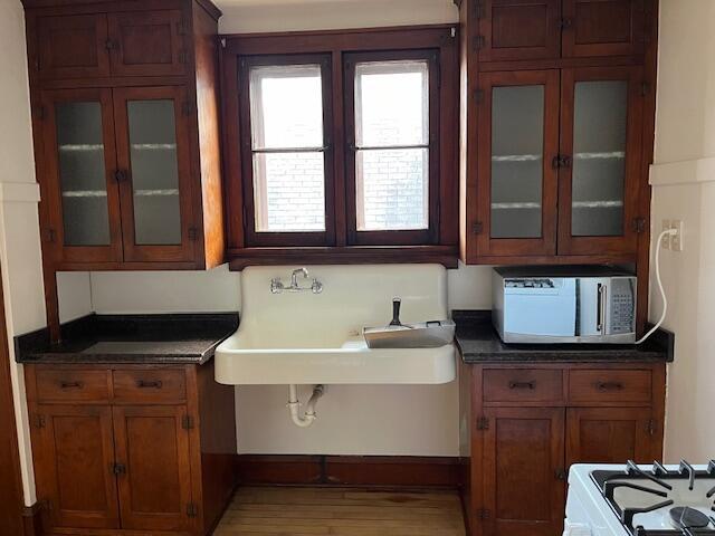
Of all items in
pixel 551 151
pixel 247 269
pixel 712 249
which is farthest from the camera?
pixel 247 269

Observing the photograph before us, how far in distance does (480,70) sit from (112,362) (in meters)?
1.92

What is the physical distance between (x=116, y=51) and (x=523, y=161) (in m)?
1.77

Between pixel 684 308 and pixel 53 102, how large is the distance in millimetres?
2707

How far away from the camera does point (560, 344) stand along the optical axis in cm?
233

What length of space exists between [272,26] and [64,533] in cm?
247

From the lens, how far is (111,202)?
249 cm

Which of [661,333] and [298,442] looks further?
[298,442]

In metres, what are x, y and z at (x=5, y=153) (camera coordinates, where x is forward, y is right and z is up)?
(2.32, -1.44, 0.47)

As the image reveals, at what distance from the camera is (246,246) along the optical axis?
2848mm

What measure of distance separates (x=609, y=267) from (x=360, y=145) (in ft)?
4.22

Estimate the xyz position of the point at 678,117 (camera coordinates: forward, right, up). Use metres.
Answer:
(2.12, 1.20, 0.56)

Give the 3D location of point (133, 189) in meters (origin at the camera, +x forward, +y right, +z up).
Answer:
(2.49, -0.98, 0.35)

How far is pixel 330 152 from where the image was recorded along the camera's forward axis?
9.01 feet

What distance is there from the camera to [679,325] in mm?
2156

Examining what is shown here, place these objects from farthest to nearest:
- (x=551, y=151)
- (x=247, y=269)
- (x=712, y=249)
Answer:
(x=247, y=269), (x=551, y=151), (x=712, y=249)

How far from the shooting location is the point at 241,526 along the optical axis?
8.57ft

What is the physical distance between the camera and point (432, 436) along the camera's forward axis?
113 inches

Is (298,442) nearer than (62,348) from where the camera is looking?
No

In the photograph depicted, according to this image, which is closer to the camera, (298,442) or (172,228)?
(172,228)

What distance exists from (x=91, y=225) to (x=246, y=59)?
106 cm

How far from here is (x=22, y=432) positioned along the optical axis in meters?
2.41

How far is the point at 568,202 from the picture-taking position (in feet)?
7.66
